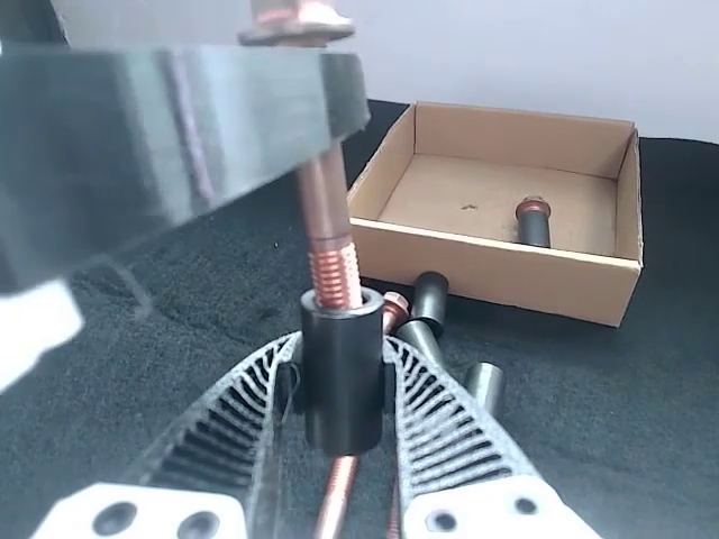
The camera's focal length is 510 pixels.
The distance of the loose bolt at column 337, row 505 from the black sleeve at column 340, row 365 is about 4.5 inches.
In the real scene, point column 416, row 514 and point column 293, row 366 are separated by 1.9 inches, point to point.
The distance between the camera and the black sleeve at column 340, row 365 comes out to 4.4 inches.
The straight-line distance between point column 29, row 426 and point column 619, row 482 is 10.6 inches.
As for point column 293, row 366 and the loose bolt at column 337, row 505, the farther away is the loose bolt at column 337, row 505.
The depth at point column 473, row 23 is 16.3 inches.
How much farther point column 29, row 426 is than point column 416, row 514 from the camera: 7.0 inches.
